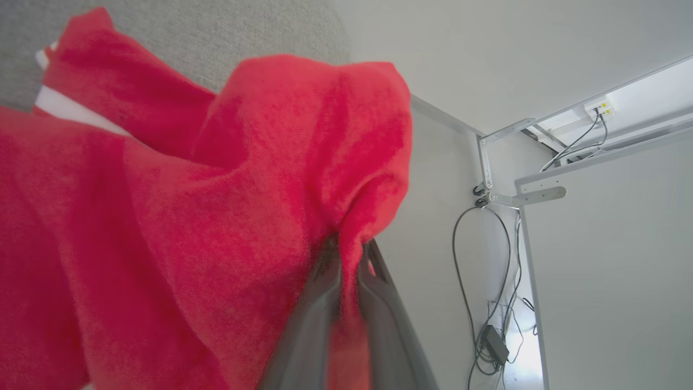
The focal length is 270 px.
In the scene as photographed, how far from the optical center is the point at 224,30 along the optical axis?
0.194 meters

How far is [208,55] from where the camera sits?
0.180 m

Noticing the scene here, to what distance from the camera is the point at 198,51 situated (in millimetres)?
176

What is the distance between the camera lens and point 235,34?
19.9 cm

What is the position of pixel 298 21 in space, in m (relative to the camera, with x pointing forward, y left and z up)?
(0.254, 0.045, 0.166)

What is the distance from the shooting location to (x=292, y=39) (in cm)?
24.0

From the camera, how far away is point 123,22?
15.0cm

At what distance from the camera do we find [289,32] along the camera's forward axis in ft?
0.786

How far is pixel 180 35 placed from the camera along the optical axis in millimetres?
170

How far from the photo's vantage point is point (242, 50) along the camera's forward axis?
0.653 feet

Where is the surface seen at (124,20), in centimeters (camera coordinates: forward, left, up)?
(15.1, 13.0, 10.3)
